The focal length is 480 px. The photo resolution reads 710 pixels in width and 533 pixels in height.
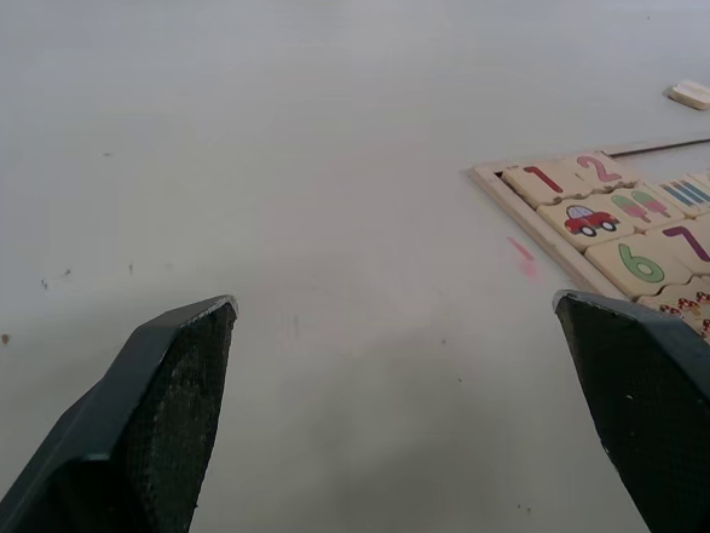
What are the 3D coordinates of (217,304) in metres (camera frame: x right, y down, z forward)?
(-0.026, 0.007, 0.091)

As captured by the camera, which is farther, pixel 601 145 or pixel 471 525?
pixel 601 145

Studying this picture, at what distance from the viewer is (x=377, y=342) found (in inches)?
5.68

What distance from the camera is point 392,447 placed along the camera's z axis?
0.399ft

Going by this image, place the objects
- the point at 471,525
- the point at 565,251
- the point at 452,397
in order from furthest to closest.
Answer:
the point at 565,251
the point at 452,397
the point at 471,525

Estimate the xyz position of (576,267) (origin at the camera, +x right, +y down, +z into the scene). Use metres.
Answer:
(0.086, 0.000, 0.184)

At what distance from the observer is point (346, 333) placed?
0.474 feet

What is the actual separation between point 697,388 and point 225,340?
3.07 inches

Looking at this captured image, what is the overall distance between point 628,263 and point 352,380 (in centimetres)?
12.6

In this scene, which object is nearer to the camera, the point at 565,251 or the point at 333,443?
the point at 333,443

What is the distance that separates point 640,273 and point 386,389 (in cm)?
11.8

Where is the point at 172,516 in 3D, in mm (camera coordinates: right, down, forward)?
(-26, 35, 68)

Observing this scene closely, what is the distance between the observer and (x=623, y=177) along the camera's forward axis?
0.236m

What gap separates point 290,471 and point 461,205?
13.1cm

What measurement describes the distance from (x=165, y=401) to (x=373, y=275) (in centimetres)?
10.4

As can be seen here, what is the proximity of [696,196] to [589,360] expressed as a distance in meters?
0.199

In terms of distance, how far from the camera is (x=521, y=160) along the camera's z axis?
0.236 metres

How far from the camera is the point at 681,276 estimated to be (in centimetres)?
18.7

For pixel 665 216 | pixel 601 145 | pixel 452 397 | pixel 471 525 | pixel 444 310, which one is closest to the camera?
pixel 471 525

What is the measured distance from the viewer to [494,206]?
0.206 m

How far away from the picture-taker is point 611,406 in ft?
0.272

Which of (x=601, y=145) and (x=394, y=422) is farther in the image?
(x=601, y=145)

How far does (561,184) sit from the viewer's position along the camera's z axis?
0.221 m
